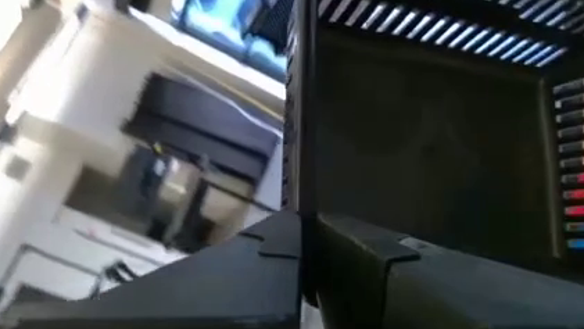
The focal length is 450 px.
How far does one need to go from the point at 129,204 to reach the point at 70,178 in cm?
50.4

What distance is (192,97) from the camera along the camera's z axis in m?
3.498

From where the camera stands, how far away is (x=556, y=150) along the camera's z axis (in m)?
0.263

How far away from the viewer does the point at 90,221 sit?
327.4 centimetres

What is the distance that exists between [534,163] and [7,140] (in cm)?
361.4

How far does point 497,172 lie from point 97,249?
135.48 inches

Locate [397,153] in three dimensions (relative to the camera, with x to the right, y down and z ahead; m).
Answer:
(0.052, -0.006, 0.227)

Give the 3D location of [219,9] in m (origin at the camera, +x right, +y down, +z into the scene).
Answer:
(-0.553, -1.188, 3.376)

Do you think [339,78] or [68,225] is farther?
[68,225]

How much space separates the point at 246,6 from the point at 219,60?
49.5cm

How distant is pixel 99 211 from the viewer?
329.6cm

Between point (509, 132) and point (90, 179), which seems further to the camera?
point (90, 179)

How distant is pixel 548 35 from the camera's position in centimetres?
24.7

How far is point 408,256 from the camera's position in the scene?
0.069m

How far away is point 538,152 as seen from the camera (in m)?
0.260

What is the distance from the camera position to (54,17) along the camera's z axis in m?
3.214

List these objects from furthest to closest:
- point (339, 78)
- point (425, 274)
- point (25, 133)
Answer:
point (25, 133) → point (339, 78) → point (425, 274)

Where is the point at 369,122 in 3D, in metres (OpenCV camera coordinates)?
(0.038, -0.021, 0.225)

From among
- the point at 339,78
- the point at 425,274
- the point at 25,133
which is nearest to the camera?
the point at 425,274

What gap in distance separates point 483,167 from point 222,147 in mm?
3351

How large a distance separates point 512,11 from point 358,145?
0.352 feet

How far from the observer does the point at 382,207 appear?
0.716 feet
